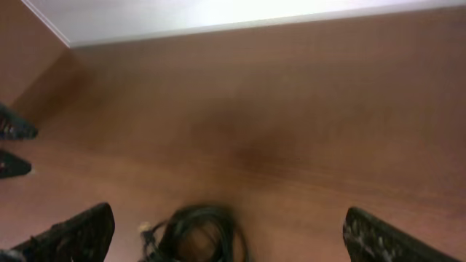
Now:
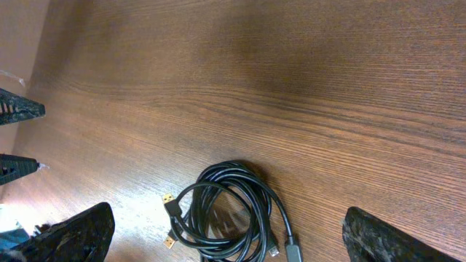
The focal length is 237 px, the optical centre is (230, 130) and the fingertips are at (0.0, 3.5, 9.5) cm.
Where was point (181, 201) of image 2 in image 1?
[156, 232]
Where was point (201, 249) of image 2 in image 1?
out of view
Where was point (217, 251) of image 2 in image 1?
out of view
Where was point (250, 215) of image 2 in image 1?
[216, 247]
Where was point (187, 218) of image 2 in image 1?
[158, 246]
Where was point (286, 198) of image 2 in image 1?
[247, 234]
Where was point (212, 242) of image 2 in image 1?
out of view
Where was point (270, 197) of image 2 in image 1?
[235, 233]
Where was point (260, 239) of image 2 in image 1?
[224, 260]
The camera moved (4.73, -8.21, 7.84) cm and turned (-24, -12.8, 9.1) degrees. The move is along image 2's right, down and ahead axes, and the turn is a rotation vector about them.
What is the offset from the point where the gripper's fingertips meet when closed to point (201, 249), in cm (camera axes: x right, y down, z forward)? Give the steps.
In image 1: out of view, so can't triangulate
Estimated depth ~ 25.6 cm
Right of the camera ~ -3.2 cm
Down from the camera ~ 13.0 cm
From the fingertips = (right, down, depth) - fingertips = (-3.2, 13.0, 25.6) - (0.0, 3.5, 9.5) = (-3.2, 9.5, 16.1) cm
Between the fingers? no
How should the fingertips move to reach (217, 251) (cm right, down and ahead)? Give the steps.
In image 1: out of view, so can't triangulate
Estimated depth ~ 24.9 cm
Right of the camera = (x - centre x) * depth / focal length = (217 - 230) * 24.9 / 237 = -1.4 cm
Down from the camera = (y - centre y) * depth / focal length = (251 - 130) * 24.9 / 237 = 12.7 cm
From the fingertips = (right, down, depth) - fingertips = (-1.4, 12.7, 24.9) - (0.0, 3.5, 9.5) = (-1.4, 9.2, 15.4) cm
Between the fingers? no
